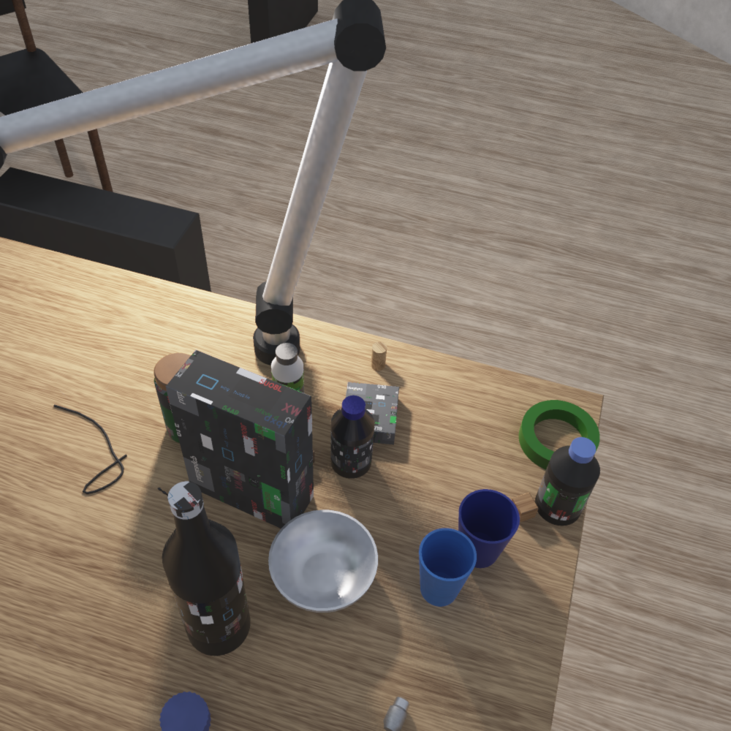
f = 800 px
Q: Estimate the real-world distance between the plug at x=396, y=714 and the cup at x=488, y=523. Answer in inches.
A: 10.4 inches
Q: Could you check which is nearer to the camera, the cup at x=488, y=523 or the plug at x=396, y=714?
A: the plug
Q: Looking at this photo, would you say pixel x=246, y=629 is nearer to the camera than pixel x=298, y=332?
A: yep
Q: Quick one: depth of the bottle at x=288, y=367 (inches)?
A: 43.7 inches
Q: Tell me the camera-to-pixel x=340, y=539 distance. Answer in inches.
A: 40.4 inches
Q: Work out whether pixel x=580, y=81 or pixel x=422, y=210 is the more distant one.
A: pixel x=580, y=81
